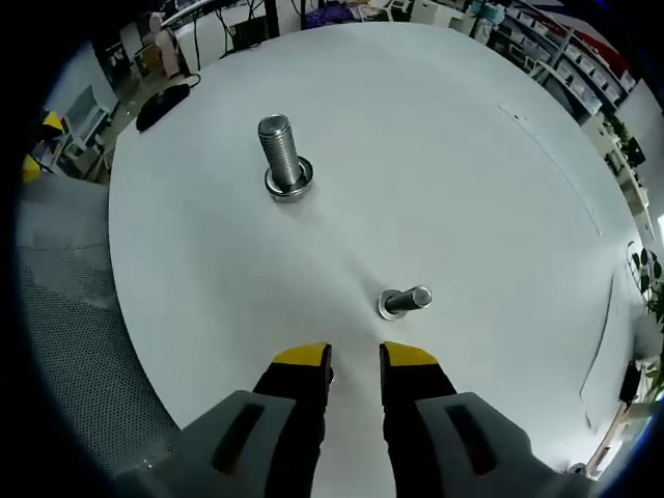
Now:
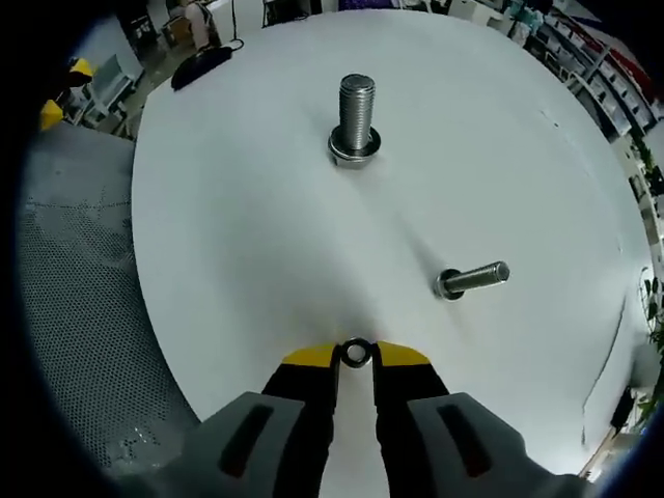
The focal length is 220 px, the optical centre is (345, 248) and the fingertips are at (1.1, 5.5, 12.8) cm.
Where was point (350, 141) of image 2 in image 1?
[283, 178]
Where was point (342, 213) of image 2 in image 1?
[284, 247]
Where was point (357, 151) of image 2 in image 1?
[293, 186]
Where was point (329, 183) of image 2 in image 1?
[271, 218]
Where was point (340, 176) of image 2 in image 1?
[281, 211]
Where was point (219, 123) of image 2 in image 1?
[178, 167]
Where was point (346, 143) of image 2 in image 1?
[280, 180]
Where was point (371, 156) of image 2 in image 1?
[307, 187]
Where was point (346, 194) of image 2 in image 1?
[288, 228]
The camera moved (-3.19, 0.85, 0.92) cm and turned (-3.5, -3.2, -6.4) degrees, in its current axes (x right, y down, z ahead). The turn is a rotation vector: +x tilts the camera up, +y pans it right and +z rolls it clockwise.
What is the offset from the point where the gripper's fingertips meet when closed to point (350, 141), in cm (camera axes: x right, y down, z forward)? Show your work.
Same point in image 1: (283, 178)
Lens distortion: too large to triangulate
Depth by eye: about 13.3 cm
Right of the camera: about 0.3 cm
Down from the camera: about -7.1 cm
Offset = (right, down, depth) - fingertips = (0.3, -7.1, 13.3) - (1.1, 5.5, 12.8) = (-0.8, -12.6, 0.5) cm
If I closed now, would that point be between the fingertips? no
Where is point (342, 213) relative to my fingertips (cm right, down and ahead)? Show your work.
Same point in image 1: (284, 247)
Lens distortion: small
With the camera's turn undone = (284, 247) rotated by (3.5, 3.2, 6.4) degrees = (298, 228)
Parallax in x = 298 - 342 = -44 px
Pixels from centre = 298 - 345 = -47 px
Depth = (focal length * move right - pixels from centre * move ahead) / parallax = (220 * (-3.19) - (-47) * 0.92) / (-44) = (-701.8 - (-43.24)) / (-44) = -658.56 / (-44) = 15.0 cm
Right of the camera = (x - centre x) * depth / focal length = (342 - 345) * 15.0 / 220 = -0.2 cm
Down from the camera = (y - centre y) * depth / focal length = (213 - 248) * 15.0 / 220 = -2.4 cm
Offset = (right, down, depth) - fingertips = (-0.2, -2.4, 15.0) - (1.1, 5.5, 12.8) = (-1.3, -7.9, 2.2) cm
If I closed now, would that point be between the fingertips? no
